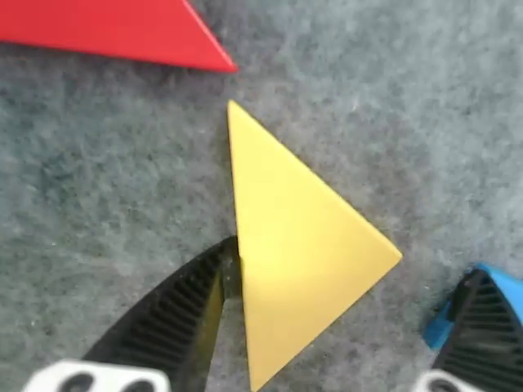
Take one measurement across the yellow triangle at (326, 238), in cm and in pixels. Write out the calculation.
Physical size ≈ 4.3 cm
Endpoints: (238, 246), (381, 234)
Size in pixels = √((381 - 238)² + (246 - 234)²) = 144 px
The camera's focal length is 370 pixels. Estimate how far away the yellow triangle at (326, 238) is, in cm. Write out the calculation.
Distance from the camera = focal length × physical size / size in pixels = 370 × 4.3 / 144 = 11.0 cm
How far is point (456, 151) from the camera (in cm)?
11.5
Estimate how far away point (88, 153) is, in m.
0.105
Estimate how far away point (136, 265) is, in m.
0.119
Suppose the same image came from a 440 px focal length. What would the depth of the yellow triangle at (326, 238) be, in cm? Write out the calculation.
Distance from the camera = focal length × physical size / size in pixels = 440 × 4.3 / 144 = 13.1 cm
